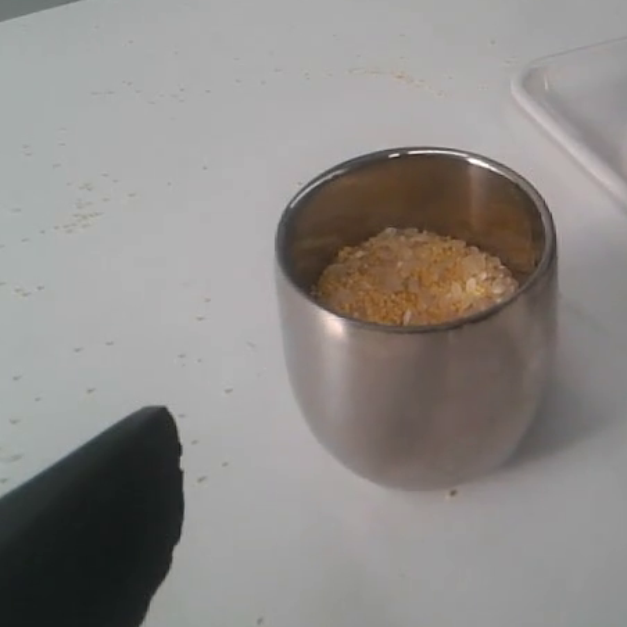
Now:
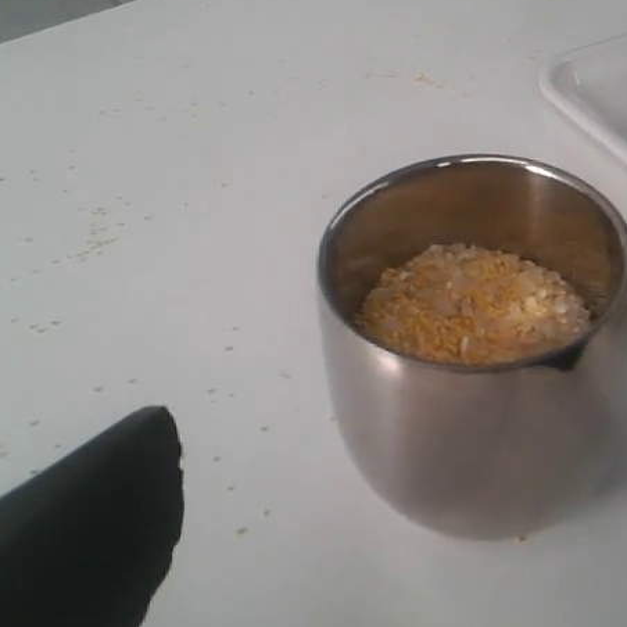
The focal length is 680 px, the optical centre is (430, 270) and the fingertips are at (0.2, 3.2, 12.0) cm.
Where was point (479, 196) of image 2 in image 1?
[427, 185]
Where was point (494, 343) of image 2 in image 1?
[434, 316]
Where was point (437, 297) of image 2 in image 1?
[387, 274]
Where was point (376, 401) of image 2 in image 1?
[324, 361]
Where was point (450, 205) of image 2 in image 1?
[402, 193]
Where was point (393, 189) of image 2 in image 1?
[349, 176]
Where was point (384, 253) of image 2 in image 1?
[344, 233]
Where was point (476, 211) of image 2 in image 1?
[426, 199]
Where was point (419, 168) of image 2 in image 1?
[373, 158]
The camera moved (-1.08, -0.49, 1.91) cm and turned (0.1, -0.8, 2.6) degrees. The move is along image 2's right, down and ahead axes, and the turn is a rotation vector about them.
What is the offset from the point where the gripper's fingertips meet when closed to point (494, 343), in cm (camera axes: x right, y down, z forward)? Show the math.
In image 1: (434, 316)
Lens distortion: small
Without the rotation = (434, 316) rotated by (-0.1, 0.8, -2.6) degrees = (446, 317)
Shift in x = 446 - 494 = -48 px
Pixels from centre = 446 - 430 = 16 px
Depth = (focal length × move right - pixels from centre × move ahead) / shift = (680 × (-1.08) - 16 × 1.91) / (-48) = (-734.4 - 30.56) / (-48) = -764.96 / (-48) = 15.9 cm
Right of the camera = (x - centre x) × depth / focal length = (494 - 430) × 15.9 / 680 = 1.5 cm
Down from the camera = (y - centre y) × depth / focal length = (343 - 270) × 15.9 / 680 = 1.7 cm
Offset = (right, down, depth) - fingertips = (1.5, 1.7, 15.9) - (0.2, 3.2, 12.0) = (1.3, -1.5, 3.9) cm
Would the fingertips close on that exact spot? no
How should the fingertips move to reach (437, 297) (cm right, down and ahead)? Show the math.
In image 1: (387, 274)
Lens distortion: small
Without the rotation = (387, 274) rotated by (-0.1, 0.8, -2.6) degrees = (397, 277)
Shift in x = 397 - 437 = -40 px
Pixels from centre = 397 - 430 = -33 px
Depth = (focal length × move right - pixels from centre × move ahead) / shift = (680 × (-1.08) - (-33) × 1.91) / (-40) = (-734.4 - (-63.03)) / (-40) = -671.37 / (-40) = 16.8 cm
Right of the camera = (x - centre x) × depth / focal length = (437 - 430) × 16.8 / 680 = 0.2 cm
Down from the camera = (y - centre y) × depth / focal length = (297 - 270) × 16.8 / 680 = 0.7 cm
Offset = (right, down, depth) - fingertips = (0.2, 0.7, 16.8) - (0.2, 3.2, 12.0) = (0.0, -2.5, 4.8) cm
Would the fingertips close on that exact spot? no
